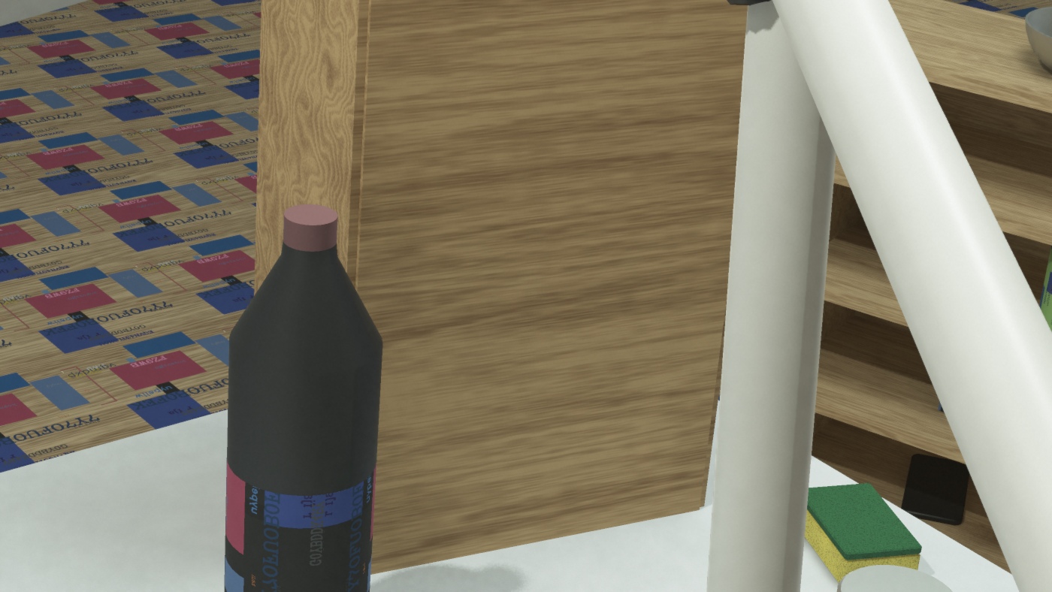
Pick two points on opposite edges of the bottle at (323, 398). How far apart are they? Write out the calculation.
Physical size ~ 8.6 cm
Endpoints: (228, 397), (379, 400)
Size in the image = sqrt((379 - 228)**2 + (400 - 397)**2) = 151 px
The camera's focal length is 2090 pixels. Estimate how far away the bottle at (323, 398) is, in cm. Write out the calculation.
Depth = focal length * physical size / size in the image = 2090 * 8.6 / 151 = 119.0 cm
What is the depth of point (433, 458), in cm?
139.4
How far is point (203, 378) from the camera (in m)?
3.190
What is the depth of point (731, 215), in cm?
142.2
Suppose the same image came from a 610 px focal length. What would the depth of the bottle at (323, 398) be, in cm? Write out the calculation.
Depth = focal length * physical size / size in the image = 610 * 8.6 / 151 = 34.7 cm
